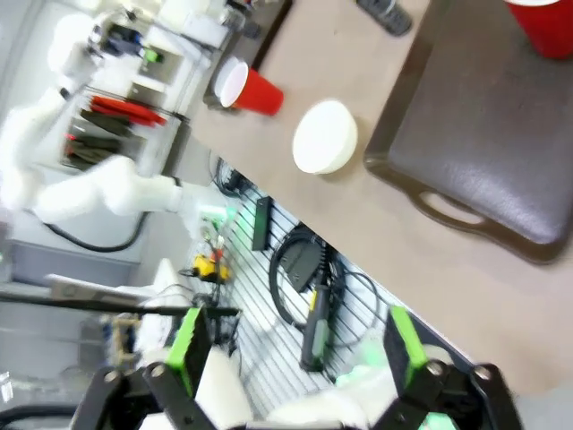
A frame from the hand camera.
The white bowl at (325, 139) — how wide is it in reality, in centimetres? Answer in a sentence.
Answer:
In reality, the white bowl at (325, 139) is 11.3 cm wide.
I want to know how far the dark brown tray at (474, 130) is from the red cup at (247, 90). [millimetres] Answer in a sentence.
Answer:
The estimated distance from the red cup at (247, 90) to the dark brown tray at (474, 130) is 420 mm.
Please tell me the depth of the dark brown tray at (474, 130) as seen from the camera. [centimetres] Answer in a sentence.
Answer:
Seen from the camera, the dark brown tray at (474, 130) lies at a depth of 32.8 cm.
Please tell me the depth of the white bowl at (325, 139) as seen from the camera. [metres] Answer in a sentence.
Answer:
In this image, the depth of the white bowl at (325, 139) is roughly 0.465 m.
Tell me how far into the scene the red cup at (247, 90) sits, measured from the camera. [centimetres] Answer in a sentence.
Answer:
The red cup at (247, 90) is at a depth of 58.6 cm.
